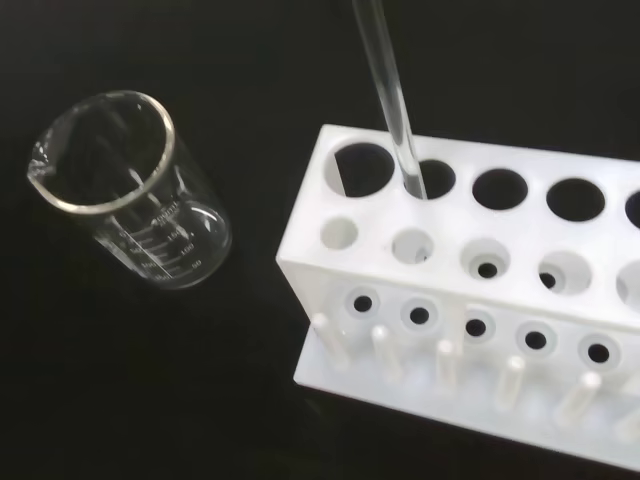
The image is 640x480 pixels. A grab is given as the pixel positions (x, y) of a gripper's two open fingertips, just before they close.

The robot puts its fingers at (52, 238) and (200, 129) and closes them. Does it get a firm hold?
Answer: Yes

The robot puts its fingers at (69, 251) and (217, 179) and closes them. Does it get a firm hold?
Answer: Yes

